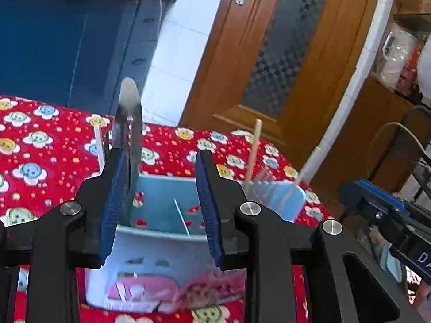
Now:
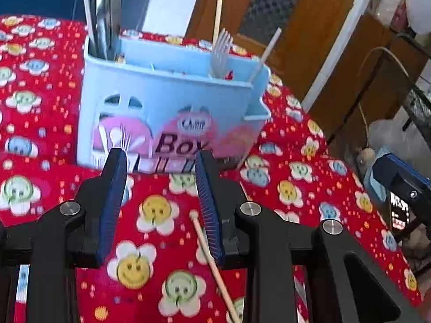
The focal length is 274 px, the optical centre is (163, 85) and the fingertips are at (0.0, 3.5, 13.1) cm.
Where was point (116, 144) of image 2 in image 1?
[135, 296]
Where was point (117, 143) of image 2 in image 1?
[137, 295]
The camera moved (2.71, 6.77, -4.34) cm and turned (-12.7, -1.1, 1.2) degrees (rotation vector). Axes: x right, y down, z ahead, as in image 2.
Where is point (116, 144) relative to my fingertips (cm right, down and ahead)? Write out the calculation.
Same point in image 1: (135, 296)
Lens distortion: too large to triangulate
Depth by eye ≈ 23.5 cm
Right of the camera ≈ -4.2 cm
Down from the camera ≈ 5.2 cm
From the fingertips = (right, down, depth) − fingertips = (-4.2, 5.2, 23.5) − (0.0, 3.5, 13.1) = (-4.2, 1.7, 10.4) cm
If I closed now, would that point be between the fingertips? no
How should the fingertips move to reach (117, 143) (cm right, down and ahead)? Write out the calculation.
Same point in image 1: (137, 295)
Lens distortion: too large to triangulate
Depth by eye ≈ 23.5 cm
Right of the camera = (x − centre x) × depth ÷ focal length = (117 − 163) × 23.5 ÷ 274 = -3.9 cm
Down from the camera = (y − centre y) × depth ÷ focal length = (143 − 85) × 23.5 ÷ 274 = 5.0 cm
From the fingertips = (right, down, depth) − fingertips = (-3.9, 5.0, 23.5) − (0.0, 3.5, 13.1) = (-3.9, 1.5, 10.4) cm
If I closed now, would that point be between the fingertips? no
